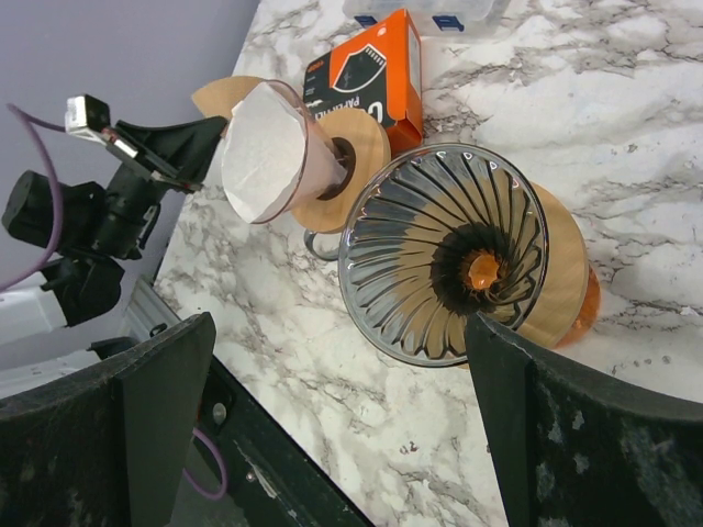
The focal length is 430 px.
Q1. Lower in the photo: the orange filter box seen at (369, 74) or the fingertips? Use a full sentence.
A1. In the photo, the fingertips appear lower than the orange filter box seen at (369, 74).

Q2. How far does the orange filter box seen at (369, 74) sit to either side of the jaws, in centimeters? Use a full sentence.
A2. Laterally, the orange filter box seen at (369, 74) lies away from the gripper tips by 2.4cm right.

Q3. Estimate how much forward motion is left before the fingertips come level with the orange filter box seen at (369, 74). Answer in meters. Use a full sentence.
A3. Along the gripper's pointing direction, the orange filter box seen at (369, 74) lies ahead of the fingertips by 0.377m.

